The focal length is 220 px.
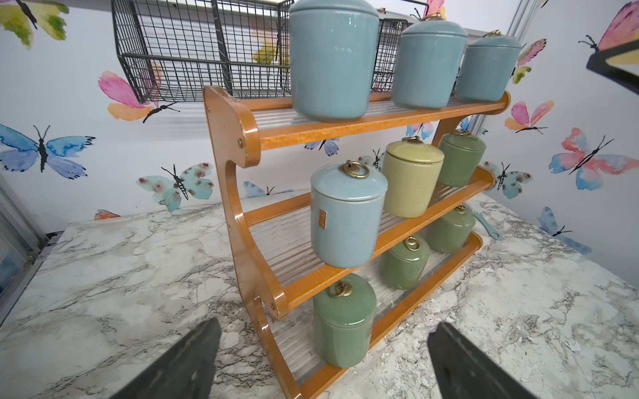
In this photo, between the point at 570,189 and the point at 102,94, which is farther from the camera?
the point at 570,189

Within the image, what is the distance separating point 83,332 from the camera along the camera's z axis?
31.5 centimetres

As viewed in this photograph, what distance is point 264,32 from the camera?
0.425 m

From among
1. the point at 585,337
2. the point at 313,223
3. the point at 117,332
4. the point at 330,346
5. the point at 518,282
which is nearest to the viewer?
the point at 313,223

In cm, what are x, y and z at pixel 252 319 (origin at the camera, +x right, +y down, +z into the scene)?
(-10.5, 16.4, 33.7)

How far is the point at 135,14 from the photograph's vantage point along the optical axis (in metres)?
0.342

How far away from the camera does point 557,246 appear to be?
57.1 centimetres

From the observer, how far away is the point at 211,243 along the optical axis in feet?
1.519

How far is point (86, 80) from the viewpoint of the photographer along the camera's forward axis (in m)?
0.369

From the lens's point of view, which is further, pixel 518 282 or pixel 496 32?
pixel 496 32

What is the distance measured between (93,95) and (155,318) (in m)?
0.365

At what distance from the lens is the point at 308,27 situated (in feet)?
0.556

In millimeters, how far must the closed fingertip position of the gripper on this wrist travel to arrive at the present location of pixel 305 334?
283

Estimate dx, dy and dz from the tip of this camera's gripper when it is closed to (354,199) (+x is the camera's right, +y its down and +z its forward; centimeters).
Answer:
(2.8, -5.3, 10.6)

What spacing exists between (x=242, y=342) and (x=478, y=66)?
1.786 feet

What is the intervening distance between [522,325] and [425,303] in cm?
16.7

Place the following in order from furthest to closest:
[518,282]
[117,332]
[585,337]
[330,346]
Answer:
1. [518,282]
2. [585,337]
3. [117,332]
4. [330,346]

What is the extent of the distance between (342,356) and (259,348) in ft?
0.421

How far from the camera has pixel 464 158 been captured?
0.396m

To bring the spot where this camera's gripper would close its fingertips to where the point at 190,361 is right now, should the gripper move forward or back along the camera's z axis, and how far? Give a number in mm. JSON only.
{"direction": "back", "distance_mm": 22}

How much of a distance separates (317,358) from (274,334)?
7.0cm

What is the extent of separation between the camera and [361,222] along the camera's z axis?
0.705ft

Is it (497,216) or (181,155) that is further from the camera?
(497,216)

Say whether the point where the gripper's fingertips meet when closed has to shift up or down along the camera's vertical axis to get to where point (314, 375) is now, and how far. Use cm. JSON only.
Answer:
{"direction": "down", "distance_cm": 15.4}

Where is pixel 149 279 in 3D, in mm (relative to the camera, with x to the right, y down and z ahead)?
(-300, 124, 388)

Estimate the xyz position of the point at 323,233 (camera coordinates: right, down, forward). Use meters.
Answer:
(0.001, 0.029, 0.229)

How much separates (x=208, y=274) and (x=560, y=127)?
0.933 m
